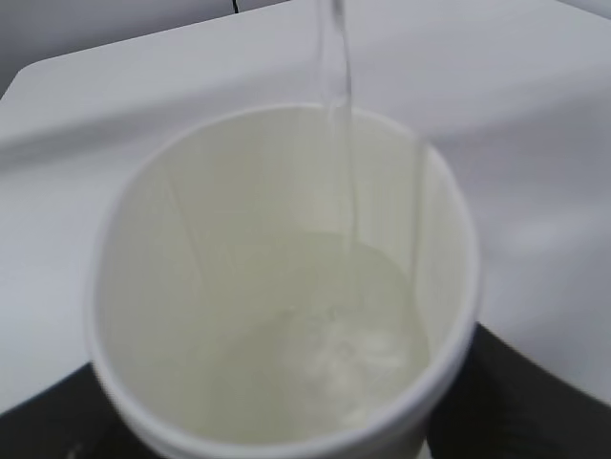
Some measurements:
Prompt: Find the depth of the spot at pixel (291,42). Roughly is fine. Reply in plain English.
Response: 552 mm or so.

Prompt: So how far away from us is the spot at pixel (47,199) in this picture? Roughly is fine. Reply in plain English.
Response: Looks like 364 mm.

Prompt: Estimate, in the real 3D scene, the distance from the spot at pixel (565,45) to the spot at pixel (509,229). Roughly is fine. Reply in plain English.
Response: Just about 264 mm.

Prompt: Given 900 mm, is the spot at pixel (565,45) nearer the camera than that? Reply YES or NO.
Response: YES

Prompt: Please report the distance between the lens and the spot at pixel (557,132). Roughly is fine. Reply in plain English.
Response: Close to 321 mm.

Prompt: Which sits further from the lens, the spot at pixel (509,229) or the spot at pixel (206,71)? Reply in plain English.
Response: It would be the spot at pixel (206,71).

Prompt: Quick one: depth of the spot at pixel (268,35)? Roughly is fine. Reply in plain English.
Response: About 584 mm.

